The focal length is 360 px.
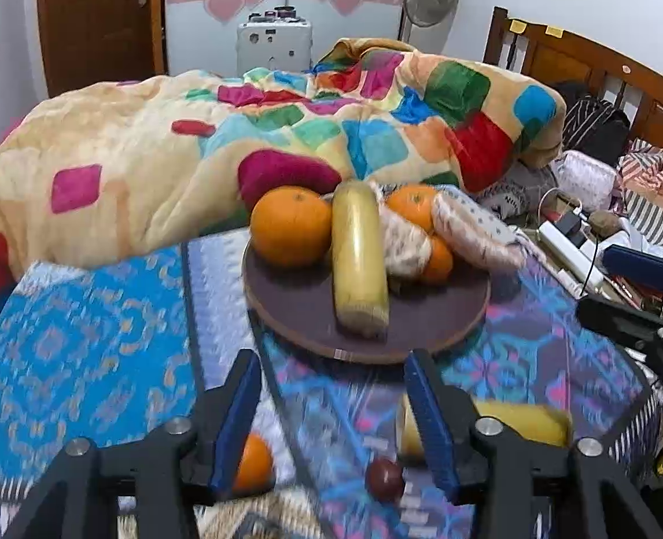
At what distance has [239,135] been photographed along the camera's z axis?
488mm

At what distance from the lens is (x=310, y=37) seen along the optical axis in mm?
1447

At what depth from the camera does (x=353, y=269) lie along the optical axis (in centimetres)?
22.8

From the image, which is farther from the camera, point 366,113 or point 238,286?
point 366,113

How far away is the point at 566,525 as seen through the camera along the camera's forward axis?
0.046 m

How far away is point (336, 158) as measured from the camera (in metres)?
0.547

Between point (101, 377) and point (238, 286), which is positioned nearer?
point (101, 377)

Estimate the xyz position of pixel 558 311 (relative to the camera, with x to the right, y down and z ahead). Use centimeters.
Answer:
(20.1, 3.8, 26.8)

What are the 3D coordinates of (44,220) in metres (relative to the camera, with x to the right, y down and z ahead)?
(-0.441, -0.075, 0.410)

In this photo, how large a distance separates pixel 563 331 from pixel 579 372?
4.2cm

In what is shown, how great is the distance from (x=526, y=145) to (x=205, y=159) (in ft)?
1.955

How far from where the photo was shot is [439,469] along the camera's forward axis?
0.071 meters

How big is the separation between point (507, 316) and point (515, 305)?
17mm

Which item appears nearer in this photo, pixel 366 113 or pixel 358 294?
pixel 358 294

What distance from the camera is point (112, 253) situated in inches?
16.46

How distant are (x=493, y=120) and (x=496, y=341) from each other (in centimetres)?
53.3

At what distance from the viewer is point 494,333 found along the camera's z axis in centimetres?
25.2

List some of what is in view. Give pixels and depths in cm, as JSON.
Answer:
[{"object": "dark red fruit", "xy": [385, 479], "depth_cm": 15.6}, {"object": "round plate", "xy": [299, 312], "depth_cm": 25.1}]
